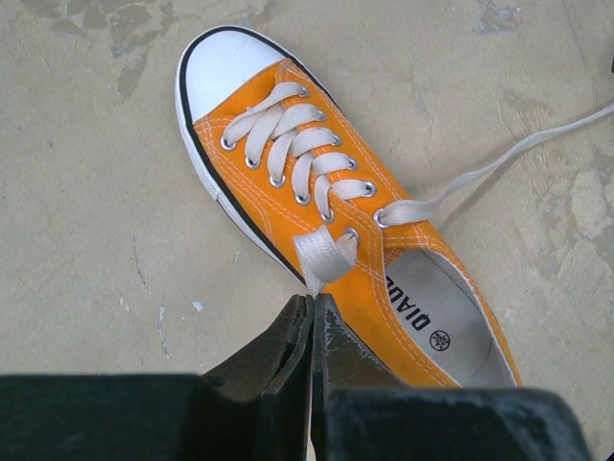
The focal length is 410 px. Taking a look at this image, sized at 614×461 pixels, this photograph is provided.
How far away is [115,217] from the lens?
0.26 metres

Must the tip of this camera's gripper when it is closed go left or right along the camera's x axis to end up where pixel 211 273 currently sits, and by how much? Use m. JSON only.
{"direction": "left", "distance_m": 0.060}

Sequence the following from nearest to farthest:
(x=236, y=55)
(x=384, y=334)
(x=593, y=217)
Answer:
(x=384, y=334)
(x=236, y=55)
(x=593, y=217)

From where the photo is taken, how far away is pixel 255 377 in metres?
0.07

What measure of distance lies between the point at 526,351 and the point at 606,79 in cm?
18.9

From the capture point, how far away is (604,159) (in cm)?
25.4

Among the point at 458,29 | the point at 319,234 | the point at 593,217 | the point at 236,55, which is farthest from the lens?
the point at 458,29

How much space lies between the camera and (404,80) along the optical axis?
26.6cm

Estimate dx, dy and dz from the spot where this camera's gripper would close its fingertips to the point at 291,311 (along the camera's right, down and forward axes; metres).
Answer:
(-0.007, -0.003, -0.027)

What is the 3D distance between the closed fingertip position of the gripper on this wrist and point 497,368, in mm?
101

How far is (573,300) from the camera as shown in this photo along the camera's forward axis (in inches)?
9.55

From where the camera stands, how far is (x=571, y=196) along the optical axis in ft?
0.83

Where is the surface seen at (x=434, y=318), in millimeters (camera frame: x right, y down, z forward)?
(71, 49, 224)

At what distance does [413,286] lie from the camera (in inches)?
9.00

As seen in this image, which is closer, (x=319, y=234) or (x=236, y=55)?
(x=319, y=234)

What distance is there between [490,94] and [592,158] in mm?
78

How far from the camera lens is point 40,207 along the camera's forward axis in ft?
0.86

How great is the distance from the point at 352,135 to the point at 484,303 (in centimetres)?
10.6

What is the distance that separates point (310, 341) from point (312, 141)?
125 mm

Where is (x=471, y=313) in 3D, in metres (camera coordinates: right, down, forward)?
(0.091, 0.046, 0.220)

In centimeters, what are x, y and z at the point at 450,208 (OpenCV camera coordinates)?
(9.0, -1.4, 25.3)

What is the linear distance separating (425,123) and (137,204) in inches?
7.37

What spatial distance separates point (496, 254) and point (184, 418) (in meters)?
0.25

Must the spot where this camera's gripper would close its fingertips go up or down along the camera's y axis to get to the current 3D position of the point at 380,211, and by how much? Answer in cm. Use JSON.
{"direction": "up", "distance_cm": 3.5}

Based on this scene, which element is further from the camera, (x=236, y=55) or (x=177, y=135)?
(x=177, y=135)

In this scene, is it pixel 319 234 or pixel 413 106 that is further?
pixel 413 106

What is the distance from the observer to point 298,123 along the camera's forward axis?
0.687ft
